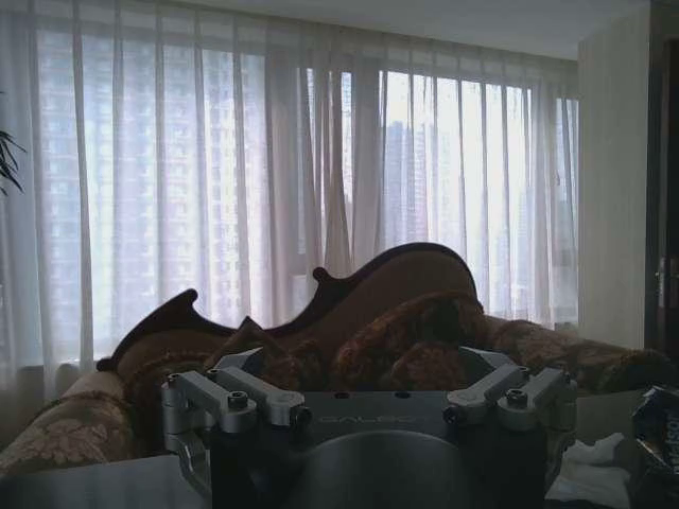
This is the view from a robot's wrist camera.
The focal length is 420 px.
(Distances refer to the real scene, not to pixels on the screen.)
the spot at pixel column 335, row 92 to the spot at pixel column 89, row 167 dist: 1.38 m
the spot at pixel column 605, row 209 camera depth: 2.22 m
farther from viewpoint the spot at pixel column 335, row 92 vs the spot at pixel column 34, row 93: the spot at pixel column 335, row 92
the spot at pixel column 89, row 167 z distance from camera: 2.07 m
farther one between the spot at pixel column 157, row 247 and the spot at pixel column 549, row 290: the spot at pixel column 549, row 290
the spot at pixel column 260, row 202 depth (from camera): 2.33 m
measured distance the spot at pixel column 549, row 290 to the spot at pixel column 605, row 209: 0.88 m
